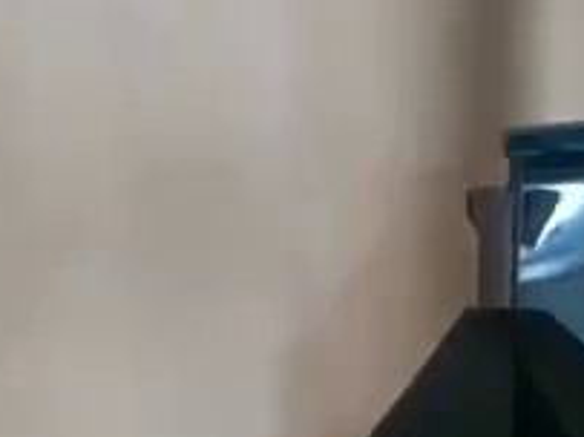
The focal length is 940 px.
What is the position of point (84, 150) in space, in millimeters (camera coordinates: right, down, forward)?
(-46, -15, 220)

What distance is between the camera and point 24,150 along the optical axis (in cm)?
21.5

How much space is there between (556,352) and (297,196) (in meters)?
0.15

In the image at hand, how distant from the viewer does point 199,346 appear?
0.745 feet

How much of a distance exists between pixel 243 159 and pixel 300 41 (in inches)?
1.36

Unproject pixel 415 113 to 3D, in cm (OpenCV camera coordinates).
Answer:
(3.4, -2.8, 25.0)

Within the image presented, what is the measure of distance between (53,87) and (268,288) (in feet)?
0.23

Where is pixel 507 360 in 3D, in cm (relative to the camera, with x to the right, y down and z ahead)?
(2.1, 1.4, 8.7)

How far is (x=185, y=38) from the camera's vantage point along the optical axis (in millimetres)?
229

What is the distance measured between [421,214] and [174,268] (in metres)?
0.07

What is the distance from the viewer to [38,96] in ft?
0.71

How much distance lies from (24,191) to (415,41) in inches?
4.25

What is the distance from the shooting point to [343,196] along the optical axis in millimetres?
242

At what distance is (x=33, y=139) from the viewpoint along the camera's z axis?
0.22 m

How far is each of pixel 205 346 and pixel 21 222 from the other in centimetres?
5.1

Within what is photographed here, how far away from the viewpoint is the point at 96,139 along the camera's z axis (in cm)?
22.1

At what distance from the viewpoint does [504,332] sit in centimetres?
9.5

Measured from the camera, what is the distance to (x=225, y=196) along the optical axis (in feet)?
0.76
